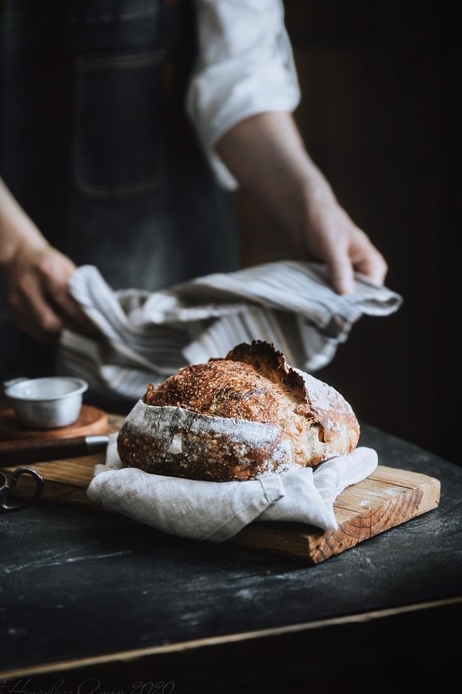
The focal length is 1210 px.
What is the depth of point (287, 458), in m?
1.086
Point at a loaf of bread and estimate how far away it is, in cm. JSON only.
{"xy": [238, 419], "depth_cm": 108.6}
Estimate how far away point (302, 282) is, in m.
1.457
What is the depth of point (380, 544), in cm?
107.2
